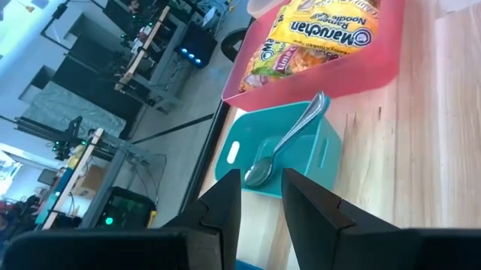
<question>For a narrow frame that holds only half the photo, left or right, which half should go in so the part of the pink bin near 376,68 is included?</question>
<answer>Right</answer>
<question>In a left-to-right scan of the image, is the pink bin near 376,68 met before or after the midpoint?</question>
<answer>After</answer>
